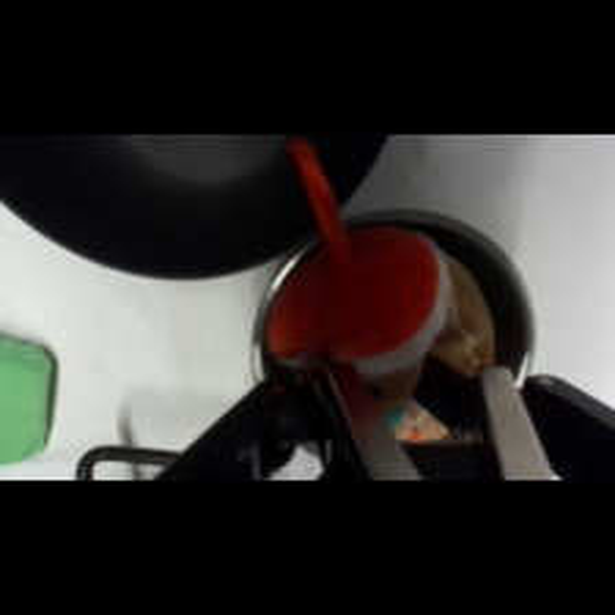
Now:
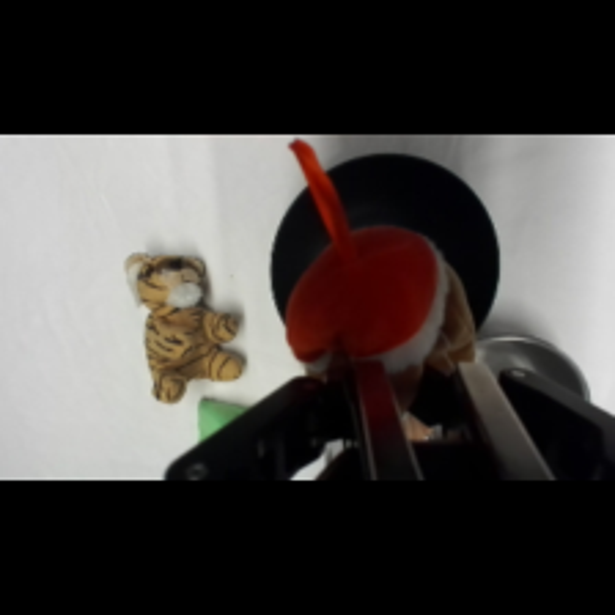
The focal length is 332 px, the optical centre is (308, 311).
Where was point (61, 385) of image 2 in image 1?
out of view
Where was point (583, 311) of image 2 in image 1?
[551, 218]
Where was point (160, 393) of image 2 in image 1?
out of view
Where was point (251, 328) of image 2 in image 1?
out of view
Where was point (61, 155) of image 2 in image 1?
out of view
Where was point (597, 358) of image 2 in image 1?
[556, 298]
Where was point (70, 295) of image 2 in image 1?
out of view
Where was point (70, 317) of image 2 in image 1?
out of view
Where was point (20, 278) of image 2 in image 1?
out of view
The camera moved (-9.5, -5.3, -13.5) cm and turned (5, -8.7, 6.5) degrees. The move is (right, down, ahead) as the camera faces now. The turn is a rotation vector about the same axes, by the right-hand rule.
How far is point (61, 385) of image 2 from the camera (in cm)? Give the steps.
Match in image 1: out of view, so can't triangulate
Estimated depth ≈ 38.2 cm
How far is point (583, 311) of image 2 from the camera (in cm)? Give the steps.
Match in image 1: (551, 218)
Lens distortion: small
With the camera's turn undone = (551, 218) rotated by (-5, 8.7, -6.5) degrees = (618, 206)
Disparity in y = 206 − 311 = -105 px
Pixels from centre = 206 − 311 = -105 px
Depth = (focal length × move down − pixels from centre × move ahead) / disparity = (332 × (-5.3) − (-105) × (-13.5)) / (-105) = (-1759.6 − 1417.5) / (-105) = -3177.1 / (-105) = 30.3 cm
